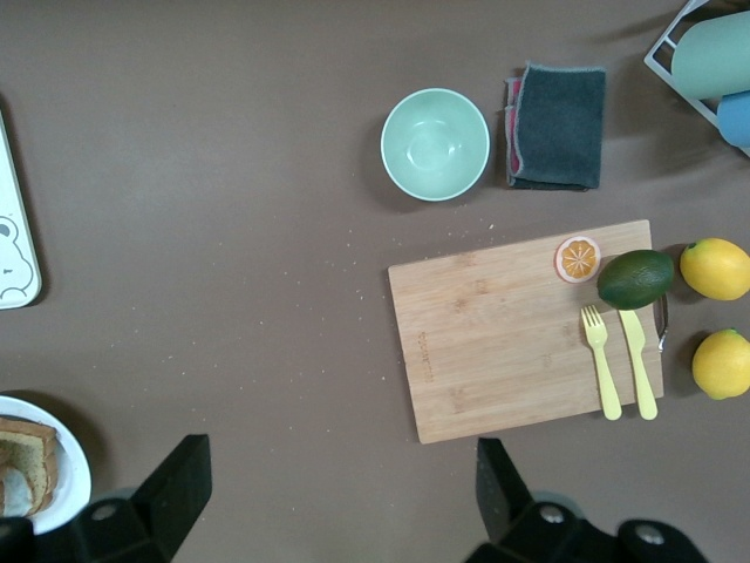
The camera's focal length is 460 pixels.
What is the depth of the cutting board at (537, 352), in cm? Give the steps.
Actual size ≈ 23.6 cm
Edge pixels: (517, 243), (550, 420)
Size in pixels = √((550 - 517)² + (420 - 243)²) = 180 px
Depth = focal length × actual size / size in pixels = 460 × 23.6 / 180 = 60.3 cm
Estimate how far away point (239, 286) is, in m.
0.569
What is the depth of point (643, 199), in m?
0.562
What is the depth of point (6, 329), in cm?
57.2
